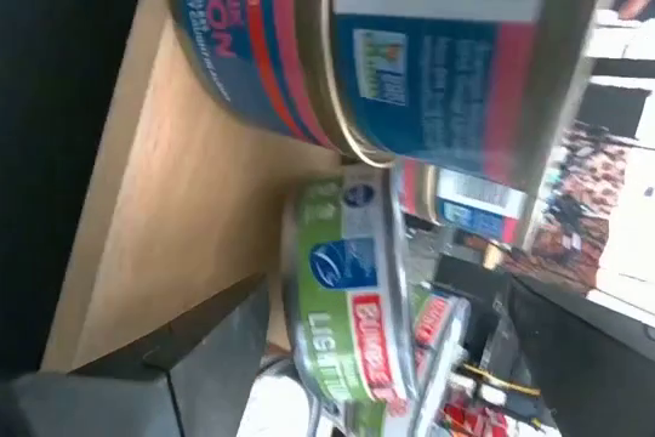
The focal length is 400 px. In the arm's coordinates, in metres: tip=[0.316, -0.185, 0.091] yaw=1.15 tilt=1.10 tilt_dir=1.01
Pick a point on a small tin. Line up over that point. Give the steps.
Small tin: pixel (353, 298)
Where the gripper would land: (387, 286)
Gap right in the picture ≈ -0.005 m
Gap up in the picture ≈ -0.002 m
Picture right, in the arm's axes = (cos(yaw), sin(yaw)) = (cos(1.15), sin(1.15)) = (0.408, 0.913)
Picture up, in the arm's axes = (-sin(yaw), cos(yaw)) = (-0.913, 0.408)
Move = gap right × picture right + gap up × picture up = -0.005 × (0.408, 0.913) + (-0.002) × (-0.913, 0.408) = (0.000, -0.005) m
New position = tip + move = (0.316, -0.185) + (0.000, -0.005) = (0.316, -0.190) m
Distance to move = √(0.000² + (-0.005)²) = 0.005 m
Lined up already (within 0.02 m)? 0.005 < 0.02, so yes
